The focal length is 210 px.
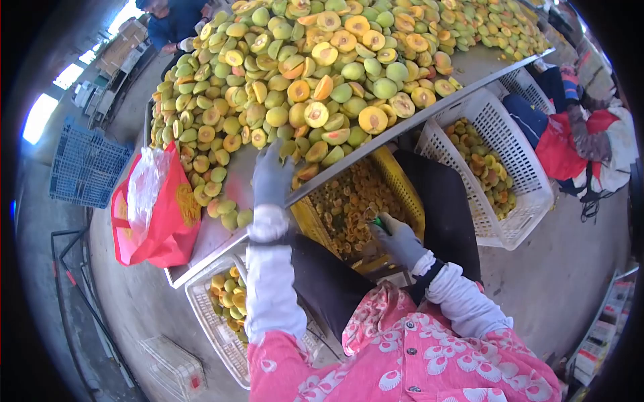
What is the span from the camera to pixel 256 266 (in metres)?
0.309

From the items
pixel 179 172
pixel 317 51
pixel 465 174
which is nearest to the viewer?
pixel 317 51

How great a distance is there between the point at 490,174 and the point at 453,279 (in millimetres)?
635

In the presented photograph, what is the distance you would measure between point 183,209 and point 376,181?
707 mm

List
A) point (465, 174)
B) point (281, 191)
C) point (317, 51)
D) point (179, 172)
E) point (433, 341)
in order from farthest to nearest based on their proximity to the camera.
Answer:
point (465, 174)
point (179, 172)
point (317, 51)
point (281, 191)
point (433, 341)

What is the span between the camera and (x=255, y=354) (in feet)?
0.741

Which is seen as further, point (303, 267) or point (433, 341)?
point (303, 267)

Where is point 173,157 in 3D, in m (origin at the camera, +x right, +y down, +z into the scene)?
(-0.405, -0.135, 0.406)

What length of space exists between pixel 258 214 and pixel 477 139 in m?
0.936

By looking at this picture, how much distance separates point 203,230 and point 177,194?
0.158 m

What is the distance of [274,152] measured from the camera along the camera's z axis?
1.258ft

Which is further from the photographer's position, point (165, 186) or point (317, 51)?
point (317, 51)

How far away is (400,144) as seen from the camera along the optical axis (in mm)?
849

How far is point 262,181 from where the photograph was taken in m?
0.362

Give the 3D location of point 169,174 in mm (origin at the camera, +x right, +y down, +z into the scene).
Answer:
(-392, -86, 386)

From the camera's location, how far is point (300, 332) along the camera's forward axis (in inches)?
11.97

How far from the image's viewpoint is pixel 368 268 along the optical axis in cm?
60.5

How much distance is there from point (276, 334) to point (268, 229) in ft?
0.538

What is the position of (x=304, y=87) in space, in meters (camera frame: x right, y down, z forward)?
(-0.064, -0.305, 0.446)

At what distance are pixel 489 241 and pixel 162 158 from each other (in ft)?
3.420

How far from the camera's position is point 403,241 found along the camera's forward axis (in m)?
0.396

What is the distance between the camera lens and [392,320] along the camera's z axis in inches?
15.53

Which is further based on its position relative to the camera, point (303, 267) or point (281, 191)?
point (303, 267)
